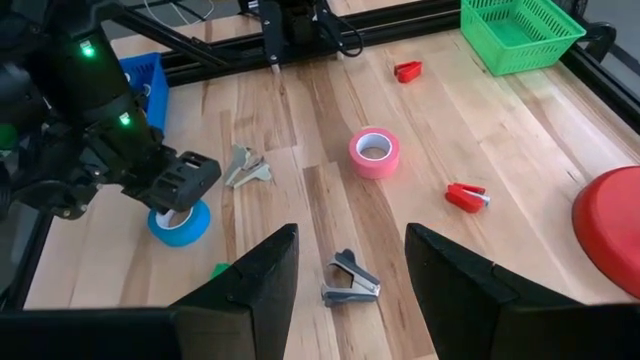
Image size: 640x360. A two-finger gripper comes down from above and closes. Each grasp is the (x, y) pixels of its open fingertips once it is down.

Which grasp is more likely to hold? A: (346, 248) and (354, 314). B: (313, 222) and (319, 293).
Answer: A

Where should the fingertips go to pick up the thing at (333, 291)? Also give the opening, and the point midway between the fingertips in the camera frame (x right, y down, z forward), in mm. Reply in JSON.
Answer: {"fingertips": [[347, 240], [350, 326]], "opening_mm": 84, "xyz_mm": [23, 98, 319]}

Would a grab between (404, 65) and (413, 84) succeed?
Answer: Yes

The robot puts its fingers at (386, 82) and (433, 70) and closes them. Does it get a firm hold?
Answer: Yes

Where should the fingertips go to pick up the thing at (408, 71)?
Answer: [[382, 77], [434, 71]]

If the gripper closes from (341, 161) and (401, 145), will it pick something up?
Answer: Yes

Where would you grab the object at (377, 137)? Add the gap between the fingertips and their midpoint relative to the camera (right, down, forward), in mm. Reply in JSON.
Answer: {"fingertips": [[341, 155], [406, 157]], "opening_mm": 81, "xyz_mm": [59, -30, 404]}

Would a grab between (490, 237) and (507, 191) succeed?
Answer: No

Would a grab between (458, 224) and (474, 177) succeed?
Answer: Yes

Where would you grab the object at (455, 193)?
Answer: [[457, 214], [474, 183]]

